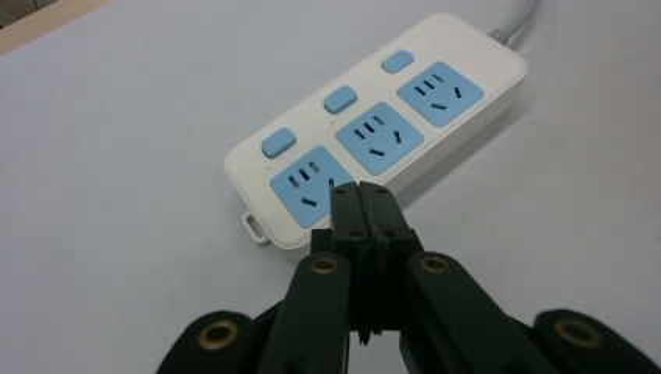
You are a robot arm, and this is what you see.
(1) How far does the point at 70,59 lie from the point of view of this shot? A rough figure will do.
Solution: 11 in
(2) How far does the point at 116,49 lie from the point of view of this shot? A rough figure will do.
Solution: 11 in
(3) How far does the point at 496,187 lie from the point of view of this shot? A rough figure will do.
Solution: 7 in
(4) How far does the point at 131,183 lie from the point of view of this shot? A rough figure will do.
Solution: 9 in
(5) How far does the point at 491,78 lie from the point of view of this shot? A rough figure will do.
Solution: 7 in
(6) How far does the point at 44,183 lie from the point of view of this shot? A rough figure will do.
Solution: 9 in
